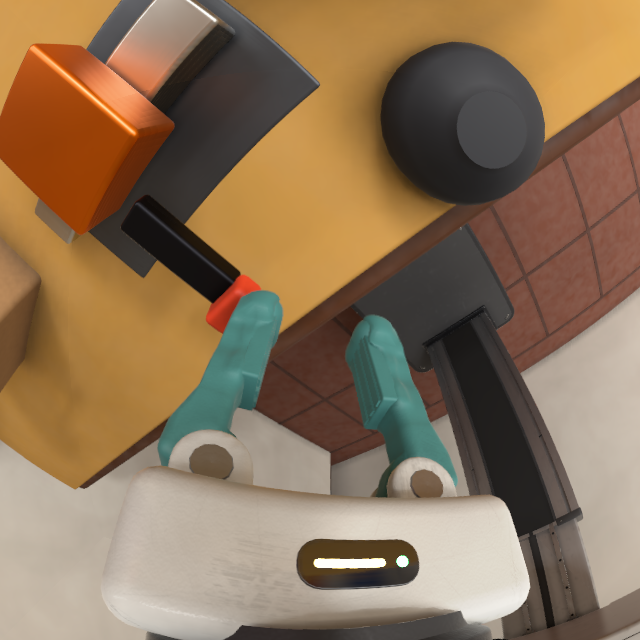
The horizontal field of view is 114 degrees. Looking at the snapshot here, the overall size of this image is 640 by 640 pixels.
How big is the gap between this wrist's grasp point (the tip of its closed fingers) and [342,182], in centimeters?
8.9

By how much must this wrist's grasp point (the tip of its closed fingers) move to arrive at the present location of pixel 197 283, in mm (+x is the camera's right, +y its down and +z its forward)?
(-47, -18, -1)

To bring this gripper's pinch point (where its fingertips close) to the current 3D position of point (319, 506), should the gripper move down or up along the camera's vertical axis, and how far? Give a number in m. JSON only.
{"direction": "down", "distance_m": 0.026}

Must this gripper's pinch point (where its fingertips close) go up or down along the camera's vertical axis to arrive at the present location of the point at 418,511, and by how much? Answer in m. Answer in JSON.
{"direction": "down", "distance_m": 0.029}

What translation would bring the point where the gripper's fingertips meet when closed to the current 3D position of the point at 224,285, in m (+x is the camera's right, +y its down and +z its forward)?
(-0.036, -0.017, 0.000)

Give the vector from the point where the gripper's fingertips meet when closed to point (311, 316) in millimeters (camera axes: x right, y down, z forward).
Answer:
(-5, -6, 115)

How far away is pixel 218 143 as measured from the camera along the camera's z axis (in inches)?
5.81

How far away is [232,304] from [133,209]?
54 mm

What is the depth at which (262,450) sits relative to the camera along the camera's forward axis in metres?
1.489

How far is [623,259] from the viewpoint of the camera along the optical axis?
1007 mm

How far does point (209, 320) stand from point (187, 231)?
0.037 meters

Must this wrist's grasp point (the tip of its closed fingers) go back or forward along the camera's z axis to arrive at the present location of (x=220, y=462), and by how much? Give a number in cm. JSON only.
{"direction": "back", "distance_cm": 6.4}

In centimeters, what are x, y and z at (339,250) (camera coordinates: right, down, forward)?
(1.2, -4.2, 18.8)

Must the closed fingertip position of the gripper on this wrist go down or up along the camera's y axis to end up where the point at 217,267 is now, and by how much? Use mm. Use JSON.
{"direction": "up", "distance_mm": 24}

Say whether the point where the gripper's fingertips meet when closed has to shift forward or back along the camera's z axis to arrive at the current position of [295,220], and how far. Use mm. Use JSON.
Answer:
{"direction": "forward", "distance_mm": 54}

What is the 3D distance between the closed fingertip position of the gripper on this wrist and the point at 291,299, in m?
0.091

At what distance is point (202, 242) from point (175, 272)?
16mm

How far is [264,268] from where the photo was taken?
0.644ft

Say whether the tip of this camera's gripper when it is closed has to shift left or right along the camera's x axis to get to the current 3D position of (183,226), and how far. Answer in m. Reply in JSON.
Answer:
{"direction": "left", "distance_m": 0.052}

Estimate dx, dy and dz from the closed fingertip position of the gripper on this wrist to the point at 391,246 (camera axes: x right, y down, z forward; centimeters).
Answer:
(4.5, -4.8, 6.3)
